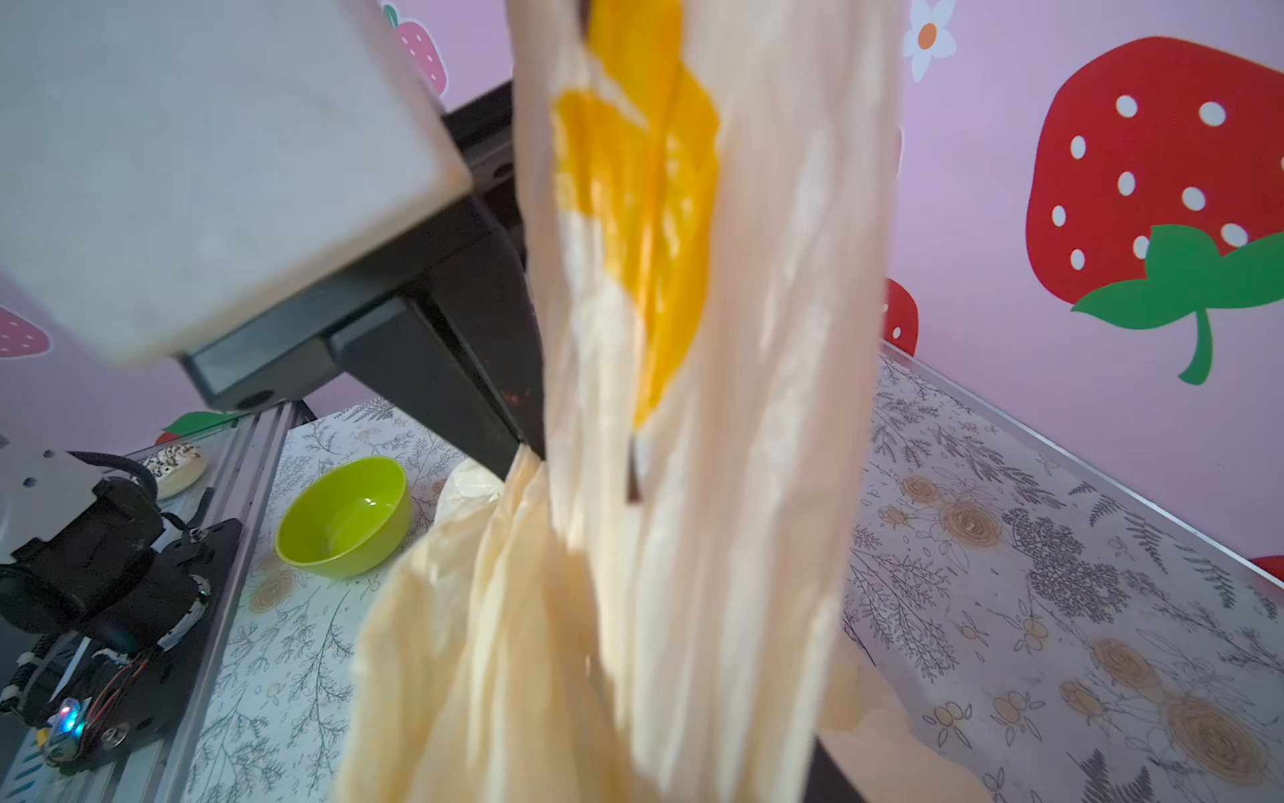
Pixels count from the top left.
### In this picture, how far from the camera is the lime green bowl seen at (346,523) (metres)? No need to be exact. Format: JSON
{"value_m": 0.45}

